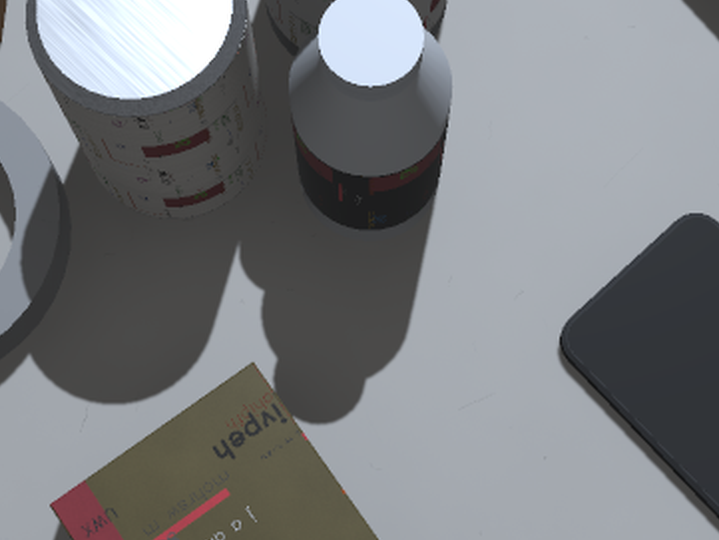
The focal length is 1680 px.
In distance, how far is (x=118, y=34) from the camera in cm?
48.6

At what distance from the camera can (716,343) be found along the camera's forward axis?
580mm

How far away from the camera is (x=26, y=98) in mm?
610

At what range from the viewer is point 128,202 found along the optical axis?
0.59 meters

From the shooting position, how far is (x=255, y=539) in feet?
1.79

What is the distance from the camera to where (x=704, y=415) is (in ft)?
1.89

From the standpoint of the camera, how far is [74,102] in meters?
0.49

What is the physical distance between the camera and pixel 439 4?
23.08 inches

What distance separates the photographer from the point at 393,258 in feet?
1.95
